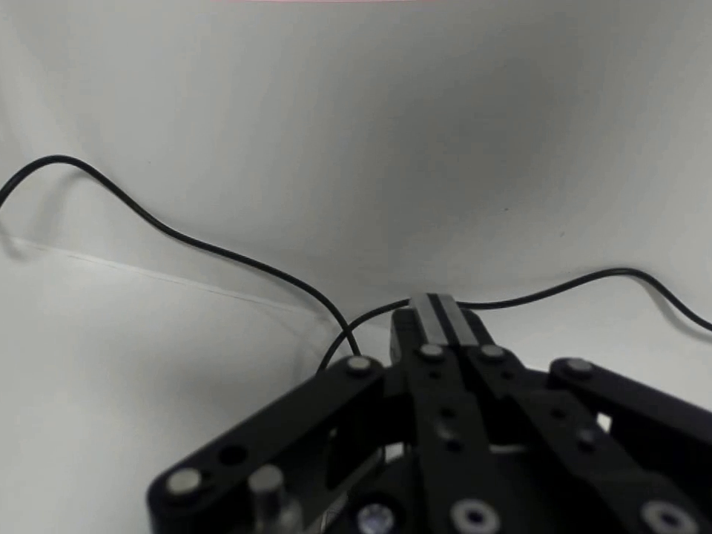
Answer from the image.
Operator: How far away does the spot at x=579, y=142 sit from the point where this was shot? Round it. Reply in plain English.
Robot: The estimated depth of the spot at x=579, y=142 from the camera is 42 cm.
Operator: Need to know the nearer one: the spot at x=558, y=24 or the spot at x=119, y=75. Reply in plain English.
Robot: For the spot at x=558, y=24 versus the spot at x=119, y=75, closer to the camera is the spot at x=558, y=24.
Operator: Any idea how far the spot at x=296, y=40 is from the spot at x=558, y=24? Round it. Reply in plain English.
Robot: The straight-line distance between the spot at x=296, y=40 and the spot at x=558, y=24 is 19 cm.
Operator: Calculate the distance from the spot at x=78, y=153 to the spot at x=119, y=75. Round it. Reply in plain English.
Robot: A straight line from the spot at x=78, y=153 to the spot at x=119, y=75 would be 10 cm long.
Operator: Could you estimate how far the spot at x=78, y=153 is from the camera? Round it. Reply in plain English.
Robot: The spot at x=78, y=153 lies at roughly 47 cm from the camera.
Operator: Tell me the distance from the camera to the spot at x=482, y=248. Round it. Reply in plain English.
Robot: Looking through the camera, the spot at x=482, y=248 is about 50 cm away.
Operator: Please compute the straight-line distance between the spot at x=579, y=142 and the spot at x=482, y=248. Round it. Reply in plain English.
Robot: Measured in 3D, the distance from the spot at x=579, y=142 to the spot at x=482, y=248 is 13 cm.
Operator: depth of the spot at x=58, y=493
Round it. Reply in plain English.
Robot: In this image, the depth of the spot at x=58, y=493 is roughly 39 cm.
